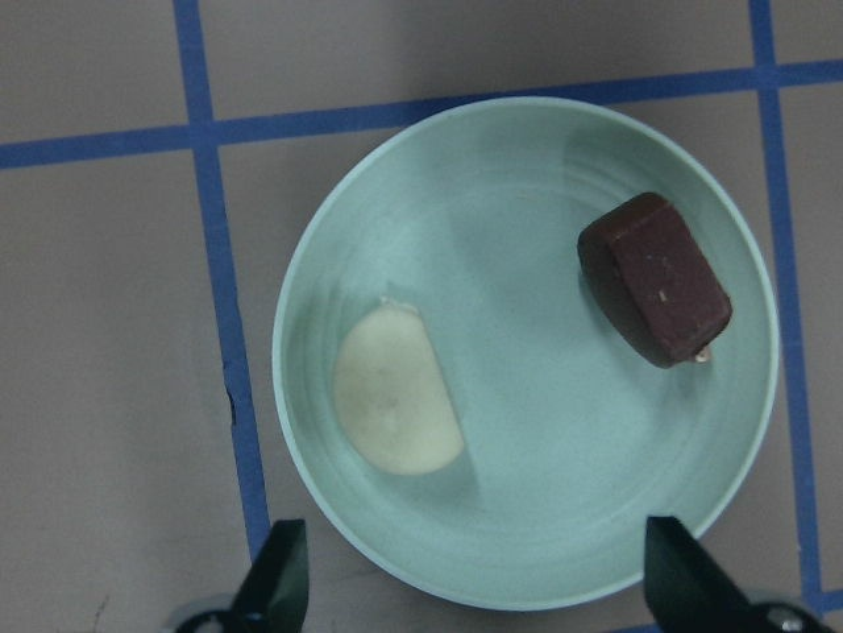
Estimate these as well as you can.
- Fingertips to the pale green plate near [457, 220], what's the distance? Answer in a sentence.
- Measured at the fingertips, my distance to the pale green plate is 13.3 cm.
